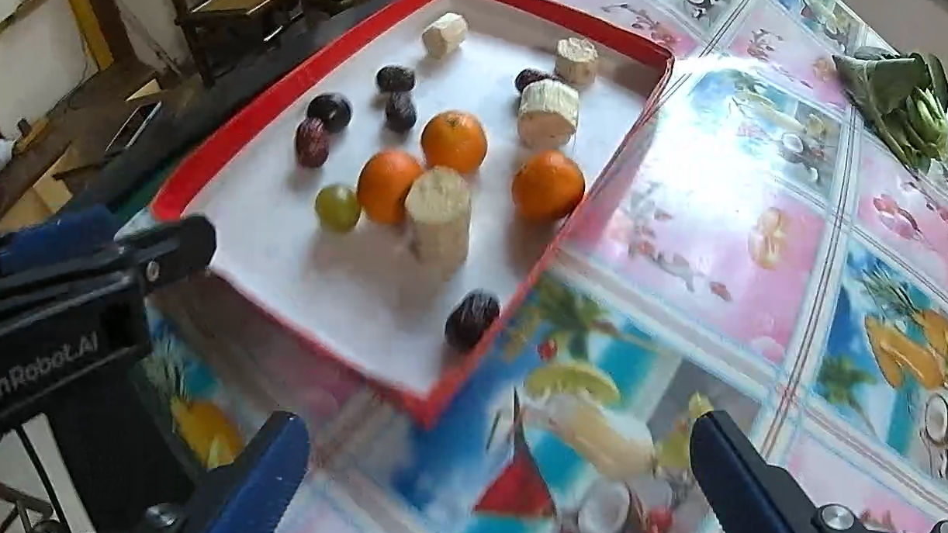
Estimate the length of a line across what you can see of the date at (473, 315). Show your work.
Actual size ≈ 2.8 cm
Endpoints: (449, 346), (491, 293)
Size in pixels = √((491 - 449)² + (346 - 293)²) = 68 px
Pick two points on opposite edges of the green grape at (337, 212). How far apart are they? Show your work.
Actual size ≈ 2.4 cm
Endpoints: (337, 184), (337, 233)
Size in pixels = 233 - 184 = 49 px
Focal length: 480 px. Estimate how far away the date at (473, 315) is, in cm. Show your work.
Depth = focal length × actual size / size in pixels = 480 × 2.8 / 68 = 19.8 cm
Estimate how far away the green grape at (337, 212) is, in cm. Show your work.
Depth = focal length × actual size / size in pixels = 480 × 2.4 / 49 = 23.5 cm
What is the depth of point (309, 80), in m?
0.280
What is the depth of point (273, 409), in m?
0.187
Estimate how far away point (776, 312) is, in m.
0.215
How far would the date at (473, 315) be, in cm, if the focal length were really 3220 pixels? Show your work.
Depth = focal length × actual size / size in pixels = 3220 × 2.8 / 68 = 132.6 cm
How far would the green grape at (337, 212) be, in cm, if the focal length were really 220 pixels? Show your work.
Depth = focal length × actual size / size in pixels = 220 × 2.4 / 49 = 10.8 cm
